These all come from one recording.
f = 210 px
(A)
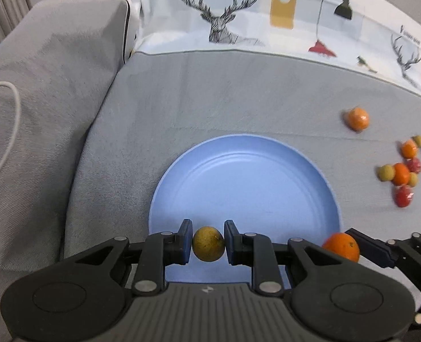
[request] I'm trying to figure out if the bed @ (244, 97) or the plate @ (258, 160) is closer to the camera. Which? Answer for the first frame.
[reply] the plate
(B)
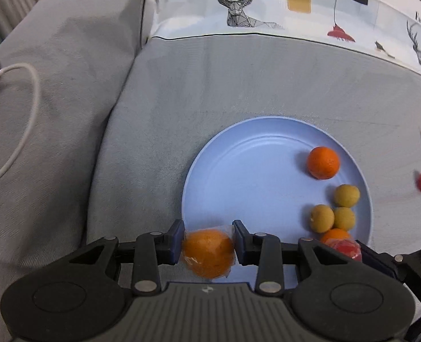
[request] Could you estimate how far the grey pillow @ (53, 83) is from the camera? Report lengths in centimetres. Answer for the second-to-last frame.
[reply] 15.8 centimetres
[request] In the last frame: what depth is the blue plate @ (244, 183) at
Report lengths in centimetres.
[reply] 21.1 centimetres
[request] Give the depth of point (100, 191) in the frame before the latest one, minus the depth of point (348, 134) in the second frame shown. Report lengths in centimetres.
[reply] -3.5 centimetres
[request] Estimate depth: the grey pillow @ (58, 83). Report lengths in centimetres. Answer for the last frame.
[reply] 14.0 centimetres
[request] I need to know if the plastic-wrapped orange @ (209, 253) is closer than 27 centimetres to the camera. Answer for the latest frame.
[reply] yep
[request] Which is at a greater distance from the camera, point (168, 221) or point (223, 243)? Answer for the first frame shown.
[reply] point (168, 221)
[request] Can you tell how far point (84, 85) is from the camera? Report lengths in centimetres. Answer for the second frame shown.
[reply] 17.1 centimetres
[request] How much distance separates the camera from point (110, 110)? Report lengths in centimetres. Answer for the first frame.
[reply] 26.8 centimetres
